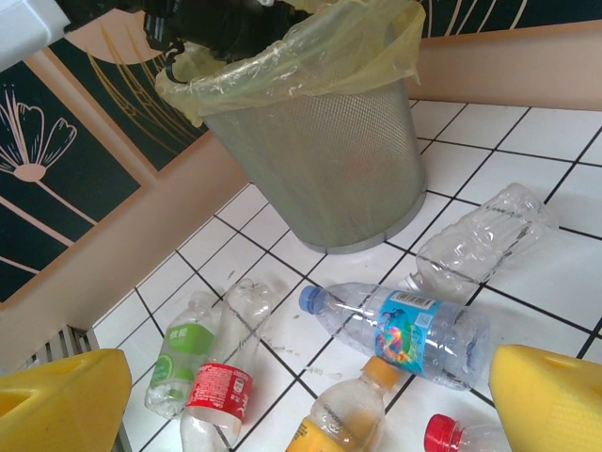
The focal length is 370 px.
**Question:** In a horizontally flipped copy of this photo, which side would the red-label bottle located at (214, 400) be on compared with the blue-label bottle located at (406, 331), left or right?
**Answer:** right

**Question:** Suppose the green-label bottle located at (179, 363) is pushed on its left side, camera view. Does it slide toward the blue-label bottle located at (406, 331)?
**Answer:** yes

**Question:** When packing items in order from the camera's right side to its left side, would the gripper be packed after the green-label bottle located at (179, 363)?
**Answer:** no

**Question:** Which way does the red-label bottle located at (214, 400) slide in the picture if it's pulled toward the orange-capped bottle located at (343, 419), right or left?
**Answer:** right

